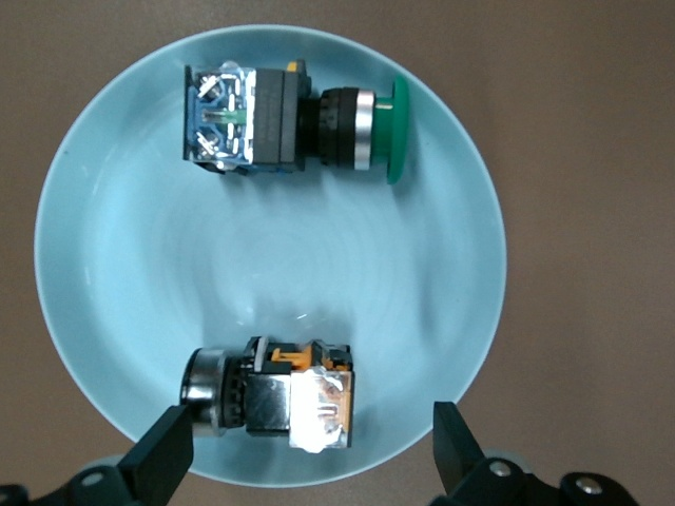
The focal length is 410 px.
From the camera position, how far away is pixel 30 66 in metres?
0.167

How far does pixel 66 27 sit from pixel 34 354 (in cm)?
14.3

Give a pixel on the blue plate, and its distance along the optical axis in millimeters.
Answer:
(95, 199), 169 millimeters

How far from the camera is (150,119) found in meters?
0.164

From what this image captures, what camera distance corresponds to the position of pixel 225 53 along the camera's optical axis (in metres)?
0.154

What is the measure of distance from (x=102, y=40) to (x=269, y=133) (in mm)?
89

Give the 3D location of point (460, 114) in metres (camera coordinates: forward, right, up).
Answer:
(0.170, 0.050, 0.060)

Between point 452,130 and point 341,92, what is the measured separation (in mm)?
44

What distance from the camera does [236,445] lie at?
0.598 feet

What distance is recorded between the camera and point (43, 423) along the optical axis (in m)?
0.191

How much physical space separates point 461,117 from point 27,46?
0.180 metres

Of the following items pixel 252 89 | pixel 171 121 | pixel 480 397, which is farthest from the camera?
pixel 480 397

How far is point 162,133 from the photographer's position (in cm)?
16.7

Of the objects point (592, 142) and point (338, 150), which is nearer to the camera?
point (338, 150)

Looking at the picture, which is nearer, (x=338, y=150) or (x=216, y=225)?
(x=338, y=150)

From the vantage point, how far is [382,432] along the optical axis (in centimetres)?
18.1

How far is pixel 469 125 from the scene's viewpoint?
171mm

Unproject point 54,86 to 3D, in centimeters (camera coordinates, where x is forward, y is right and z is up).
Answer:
(16.8, -11.9, 7.1)
